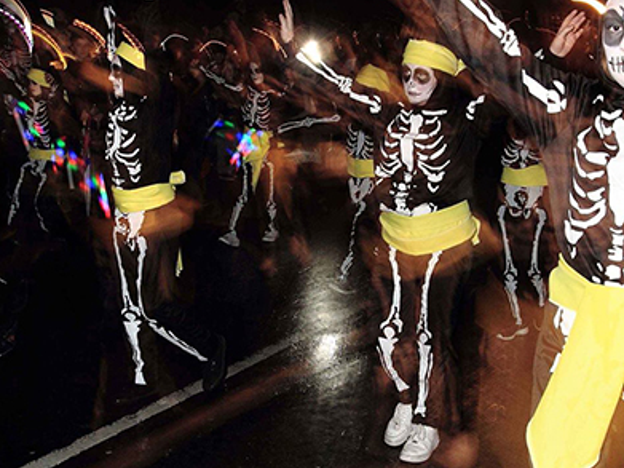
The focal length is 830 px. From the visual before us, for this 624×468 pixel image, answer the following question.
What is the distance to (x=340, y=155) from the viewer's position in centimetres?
1612

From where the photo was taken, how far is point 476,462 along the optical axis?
432 cm

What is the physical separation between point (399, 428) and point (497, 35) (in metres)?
2.51

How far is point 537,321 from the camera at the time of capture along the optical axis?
258 inches

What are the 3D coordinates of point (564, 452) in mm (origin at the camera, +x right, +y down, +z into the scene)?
(790, 685, 2551)

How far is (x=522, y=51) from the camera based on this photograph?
271cm

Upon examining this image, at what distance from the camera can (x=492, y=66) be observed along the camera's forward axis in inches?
108

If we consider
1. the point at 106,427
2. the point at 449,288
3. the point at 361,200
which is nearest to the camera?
the point at 449,288

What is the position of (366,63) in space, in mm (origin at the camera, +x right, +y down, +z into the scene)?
(326, -1017, 4896)

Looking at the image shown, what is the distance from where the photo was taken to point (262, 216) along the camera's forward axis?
10350 millimetres

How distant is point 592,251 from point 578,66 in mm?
2595

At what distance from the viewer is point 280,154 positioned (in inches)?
407

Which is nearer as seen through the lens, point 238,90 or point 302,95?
point 302,95

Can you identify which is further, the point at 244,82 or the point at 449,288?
the point at 244,82

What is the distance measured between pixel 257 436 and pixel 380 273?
3.96ft

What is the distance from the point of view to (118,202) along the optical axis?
490cm

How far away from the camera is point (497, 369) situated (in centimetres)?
560

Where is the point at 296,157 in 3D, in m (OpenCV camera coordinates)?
(-0.27, -1.36, 14.76)

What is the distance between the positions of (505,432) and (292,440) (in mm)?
1203

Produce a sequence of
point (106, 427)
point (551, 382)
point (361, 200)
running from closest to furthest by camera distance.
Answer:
point (551, 382) < point (106, 427) < point (361, 200)

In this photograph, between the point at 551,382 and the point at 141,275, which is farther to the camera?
the point at 141,275

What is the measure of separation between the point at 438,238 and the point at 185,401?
6.96 ft

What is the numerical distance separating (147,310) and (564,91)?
3147 millimetres
